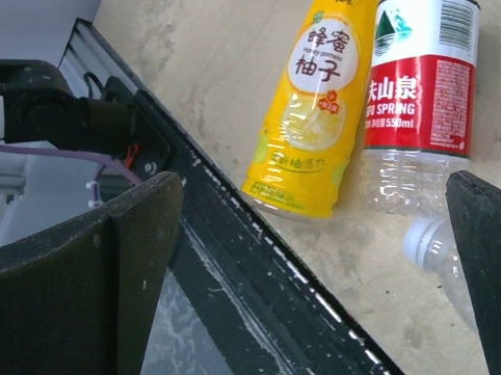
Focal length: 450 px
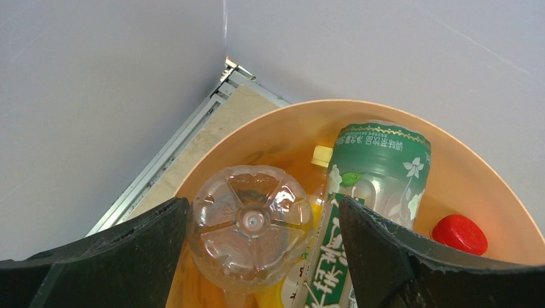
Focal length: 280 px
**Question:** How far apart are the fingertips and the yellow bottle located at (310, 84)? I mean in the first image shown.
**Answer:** About 152 mm

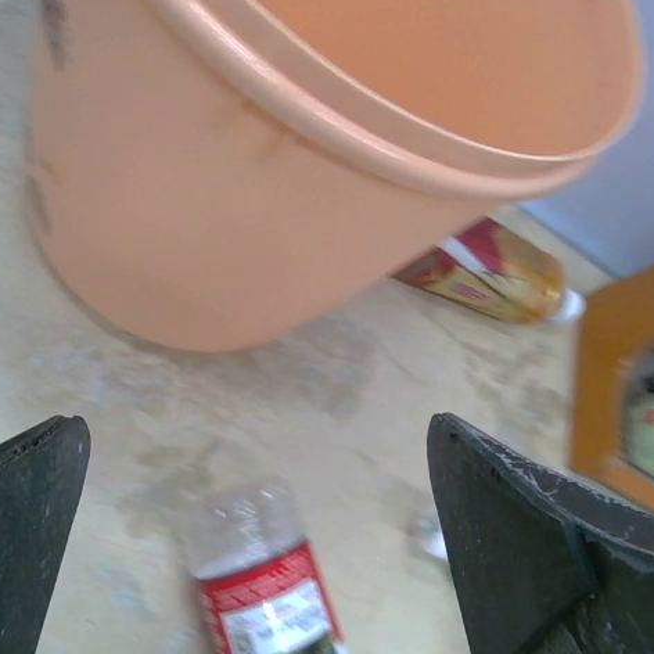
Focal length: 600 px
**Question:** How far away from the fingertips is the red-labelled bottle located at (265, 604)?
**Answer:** About 175 mm

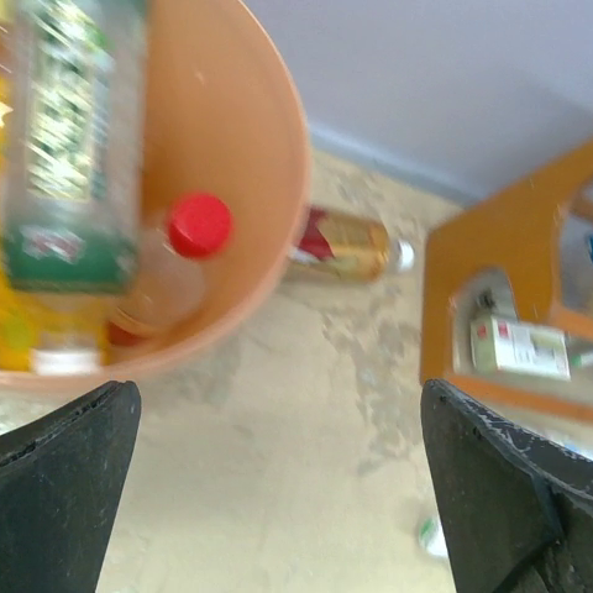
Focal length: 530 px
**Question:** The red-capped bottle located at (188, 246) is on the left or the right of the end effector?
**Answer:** Left

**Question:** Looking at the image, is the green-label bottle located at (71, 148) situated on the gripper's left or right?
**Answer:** Left

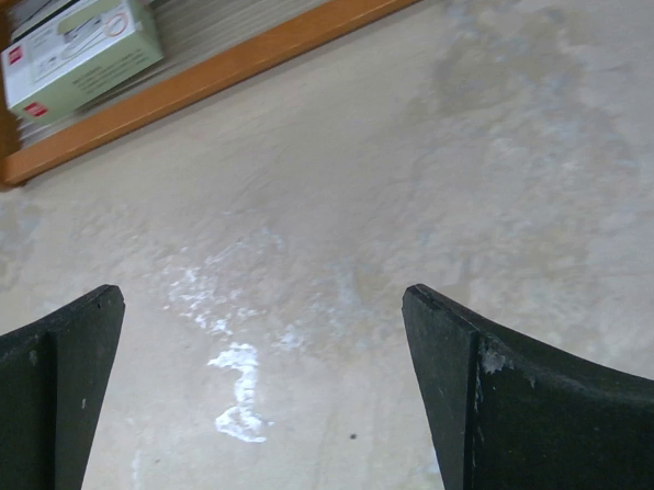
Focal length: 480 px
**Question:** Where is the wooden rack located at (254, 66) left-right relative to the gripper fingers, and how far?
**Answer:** Left 6 mm

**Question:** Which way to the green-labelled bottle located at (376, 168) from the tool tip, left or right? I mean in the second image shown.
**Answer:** Right

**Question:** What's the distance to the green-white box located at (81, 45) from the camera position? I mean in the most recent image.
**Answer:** About 313 mm

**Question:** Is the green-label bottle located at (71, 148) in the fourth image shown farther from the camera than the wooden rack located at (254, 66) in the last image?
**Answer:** No

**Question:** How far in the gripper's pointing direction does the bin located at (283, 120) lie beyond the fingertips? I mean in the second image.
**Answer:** About 69 mm

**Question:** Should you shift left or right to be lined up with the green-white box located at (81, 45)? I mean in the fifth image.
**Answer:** Left

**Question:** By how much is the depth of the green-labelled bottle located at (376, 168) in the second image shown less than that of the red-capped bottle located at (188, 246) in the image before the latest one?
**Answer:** 81 mm

